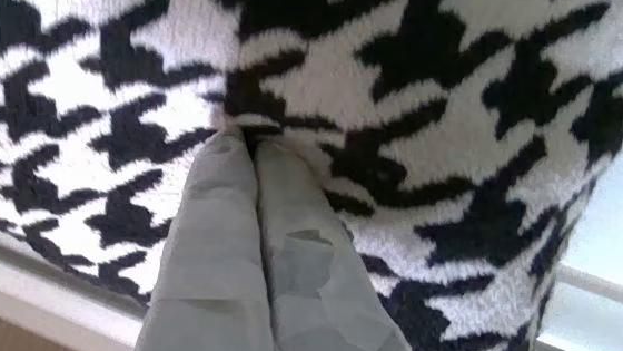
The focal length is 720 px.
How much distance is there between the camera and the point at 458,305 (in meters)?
0.165

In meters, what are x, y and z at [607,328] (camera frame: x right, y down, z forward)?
(0.082, 0.043, 0.218)

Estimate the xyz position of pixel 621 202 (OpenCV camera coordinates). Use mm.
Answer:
(78, 7, 199)

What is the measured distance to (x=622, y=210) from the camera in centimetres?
20.0

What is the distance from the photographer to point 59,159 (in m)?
0.171

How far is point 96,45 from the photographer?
0.498ft

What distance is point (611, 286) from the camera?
0.212m

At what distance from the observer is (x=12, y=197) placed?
0.599ft

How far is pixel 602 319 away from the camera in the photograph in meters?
0.217

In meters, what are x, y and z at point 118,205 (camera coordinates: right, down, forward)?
(-0.049, 0.008, 0.177)

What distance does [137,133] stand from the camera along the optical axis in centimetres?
16.3

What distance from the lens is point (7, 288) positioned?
24.5 cm
